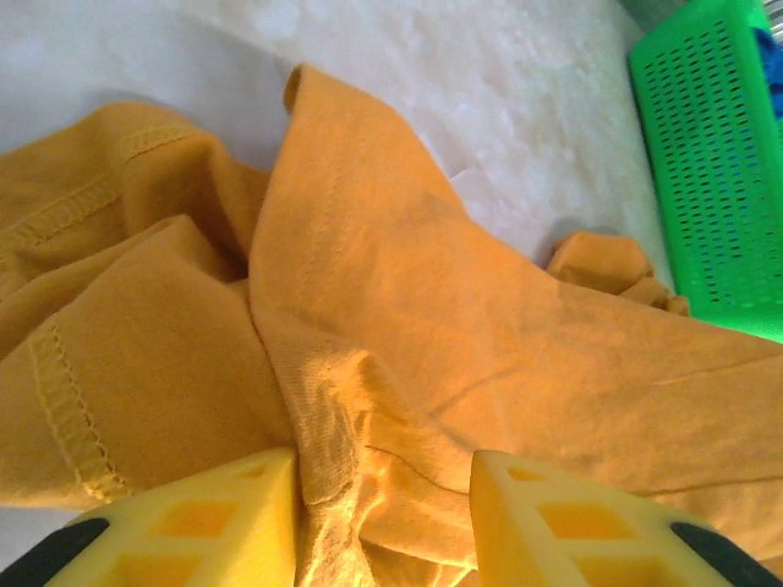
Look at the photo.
Moving sideways, through which edge could the cloth at (208, 311) leave the frame only after the longer trip: left or right? -> right
With a left-right mirroring error, which side of the gripper would the stitched hem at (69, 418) show up on in the camera image, left or right? -> right
Would at least one of these be false in the camera view: 'the stitched hem is left of the gripper', 'the gripper is right of the stitched hem'? -> no
Starting at the middle of the photo, does the path to the cloth at (208, 311) head towards or away from the left border? -> towards
